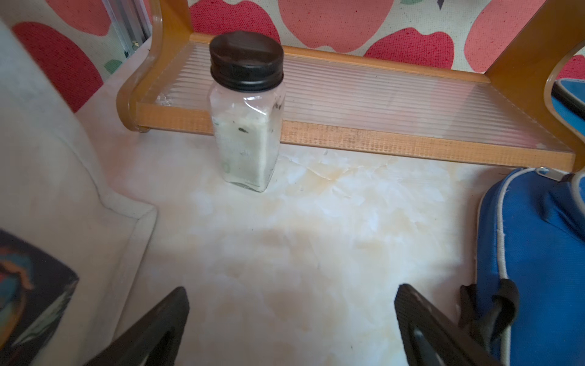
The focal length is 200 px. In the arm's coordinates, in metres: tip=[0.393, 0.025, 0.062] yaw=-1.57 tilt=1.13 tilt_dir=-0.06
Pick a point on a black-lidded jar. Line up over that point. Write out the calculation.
Black-lidded jar: at (246, 92)
Spot straight below the gripper: (280, 311)
Gap right in the image ≈ -0.027 m
Gap up in the image ≈ 0.086 m
Image right, in the arm's axes = (cos(yaw), sin(yaw)) = (cos(-1.57), sin(-1.57)) = (0.001, -1.000)
Image up, in the arm's axes = (-sin(yaw), cos(yaw)) = (1.000, 0.001)
Move = gap right × image right + gap up × image up = -0.027 × (0.001, -1.000) + 0.086 × (1.000, 0.001) = (0.086, 0.027) m
Target = tip + move = (0.393, 0.025) + (0.086, 0.027) = (0.479, 0.052) m
Length of the move = √(0.086² + 0.027²) = 0.090 m
Lined up already (within 0.02 m)? 0.090 ≥ 0.02, so no
